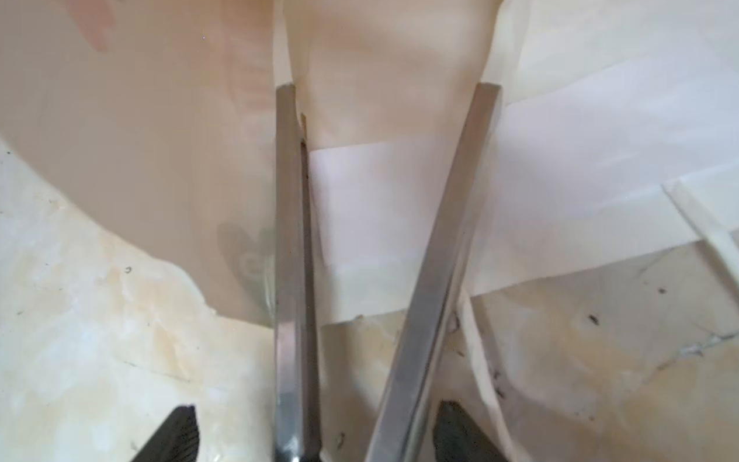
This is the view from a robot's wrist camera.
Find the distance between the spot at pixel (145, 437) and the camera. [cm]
12.6 cm
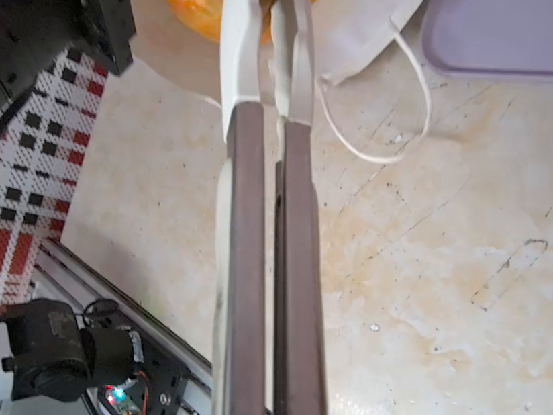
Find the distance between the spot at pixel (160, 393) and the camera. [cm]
46.7 cm
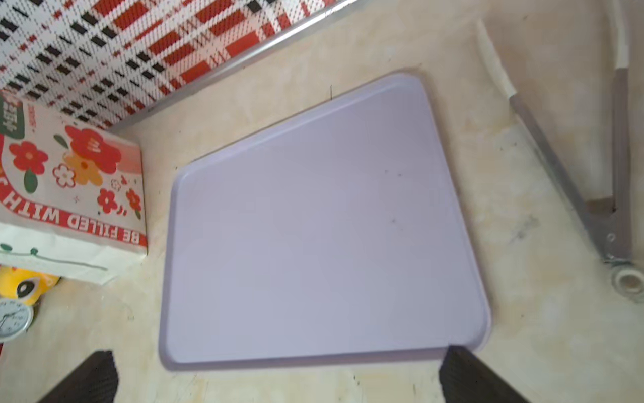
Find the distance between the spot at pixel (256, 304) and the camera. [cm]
38.7 cm
